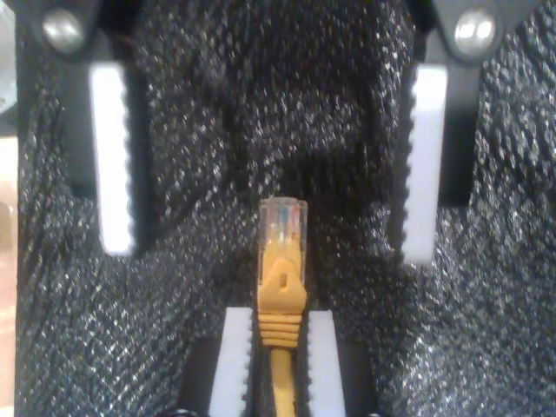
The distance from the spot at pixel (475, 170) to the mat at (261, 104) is 15.4 centimetres.
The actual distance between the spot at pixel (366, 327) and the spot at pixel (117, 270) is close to 18.1 centimetres.
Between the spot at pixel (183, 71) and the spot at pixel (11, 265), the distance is 21.2 centimetres.
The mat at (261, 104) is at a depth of 38.0 centimetres.
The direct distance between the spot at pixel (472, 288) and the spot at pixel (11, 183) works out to 37.0 centimetres.
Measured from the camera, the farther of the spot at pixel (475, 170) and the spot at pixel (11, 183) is the spot at pixel (11, 183).
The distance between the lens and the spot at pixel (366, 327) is 35.3 centimetres.
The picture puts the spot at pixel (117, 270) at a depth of 38.5 centimetres.
